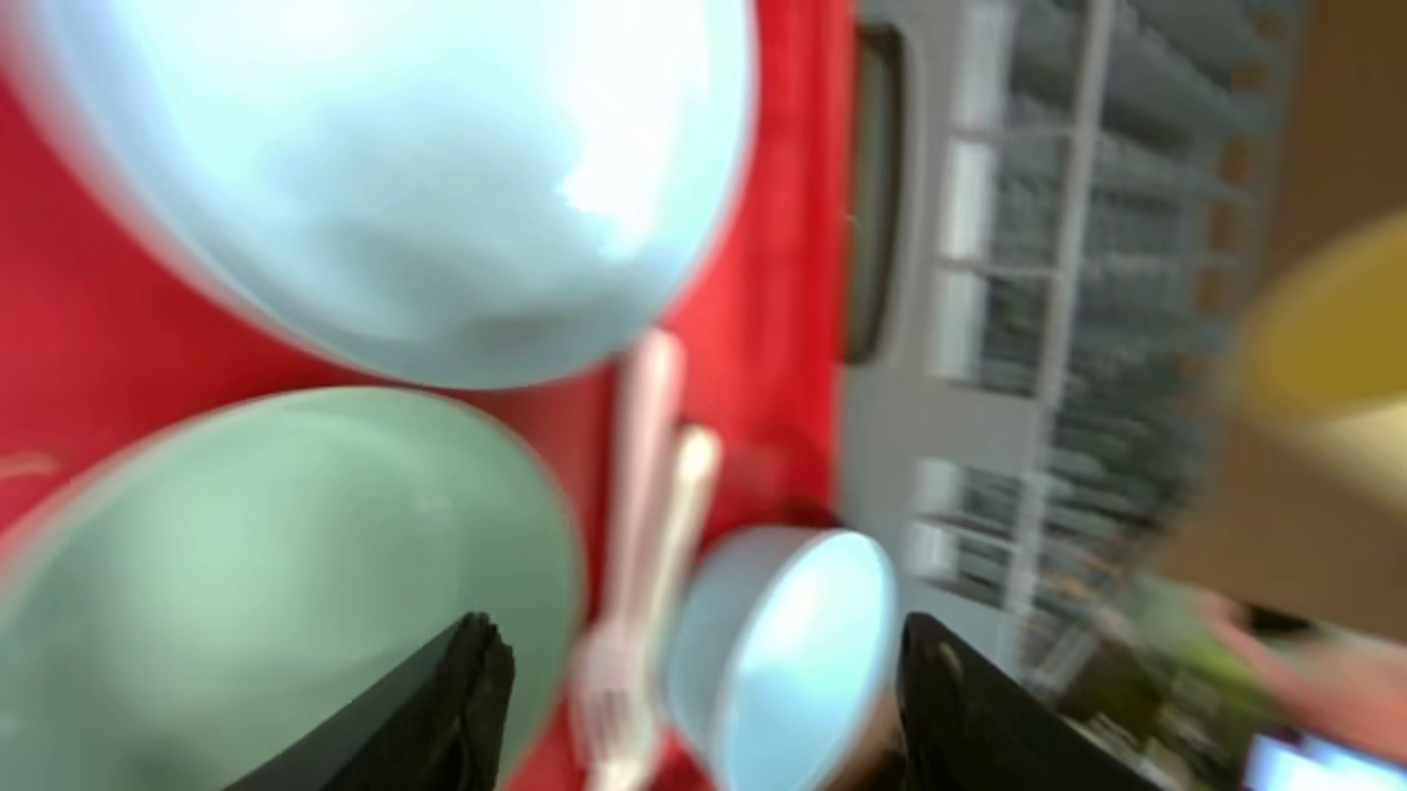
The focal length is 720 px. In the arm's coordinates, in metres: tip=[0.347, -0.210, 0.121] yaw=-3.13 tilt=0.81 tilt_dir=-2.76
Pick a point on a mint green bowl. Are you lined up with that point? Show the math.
Mint green bowl: at (251, 563)
Going straight down, the gripper lands at: (362, 457)
Error right in the image ~ -0.027 m
Error up in the image ~ -0.022 m
Image right, in the arm's axes = (cos(yaw), sin(yaw)) = (cos(-3.13), sin(-3.13)) = (-1.000, -0.012)
Image up, in the arm's axes = (-sin(yaw), cos(yaw)) = (0.012, -1.000)
Move = error right * image right + error up * image up = -0.027 * (-1.000, -0.012) + (-0.022) * (0.012, -1.000) = (0.027, 0.022) m
New position = tip + move = (0.347, -0.210) + (0.027, 0.022) = (0.374, -0.188) m
Length of the move = sqrt(0.027**2 + 0.022**2) = 0.035 m
Lined up (within 0.02 m)? 0.035 >= 0.02, so no
